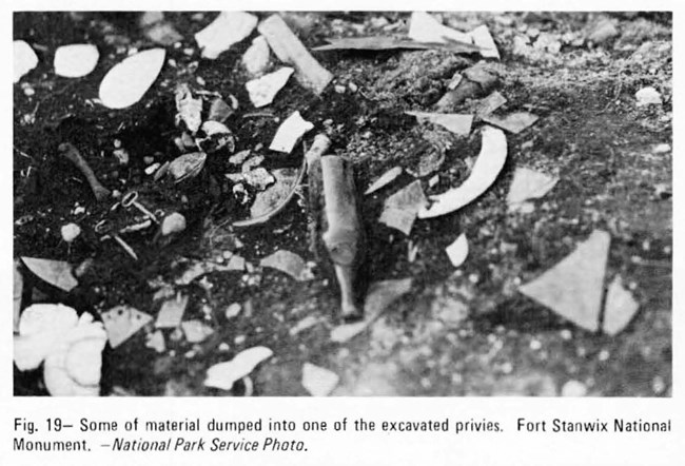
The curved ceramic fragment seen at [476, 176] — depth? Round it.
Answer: around 4 ft
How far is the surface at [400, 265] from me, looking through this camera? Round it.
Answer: around 4 ft
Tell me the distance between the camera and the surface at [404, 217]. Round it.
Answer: around 4 ft
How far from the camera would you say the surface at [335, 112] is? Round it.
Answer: around 4 ft
